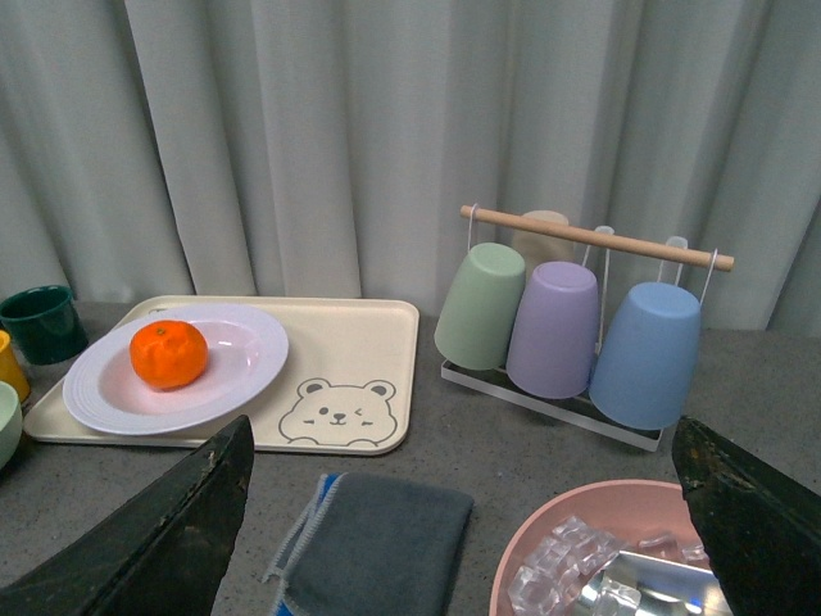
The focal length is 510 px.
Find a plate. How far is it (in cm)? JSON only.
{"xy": [107, 397], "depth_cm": 50.8}
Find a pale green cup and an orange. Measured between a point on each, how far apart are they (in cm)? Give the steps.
Pale green cup: pixel (477, 317), depth ≈ 47.2 cm
Orange: pixel (169, 349), depth ≈ 52.4 cm
Difference in the image plane ≈ 31.2 cm
Depth difference = 52.4 − 47.2 = 5.2 cm
Straight-line distance = √(difference in the image plane² + depth difference²) = √(31.2² + 5.2²) = 31.6 cm
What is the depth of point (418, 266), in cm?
65.4
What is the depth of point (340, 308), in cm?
69.6
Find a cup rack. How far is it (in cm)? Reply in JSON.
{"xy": [577, 411], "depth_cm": 49.8}
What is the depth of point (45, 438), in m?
0.488
